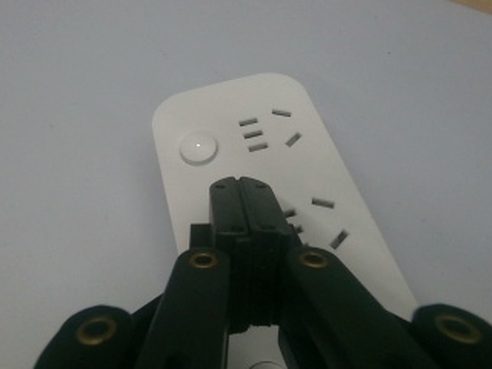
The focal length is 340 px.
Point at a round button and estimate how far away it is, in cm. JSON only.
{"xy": [197, 148], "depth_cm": 12.9}
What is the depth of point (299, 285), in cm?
6.1
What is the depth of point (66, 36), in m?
0.22
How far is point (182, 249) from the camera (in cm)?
10.6
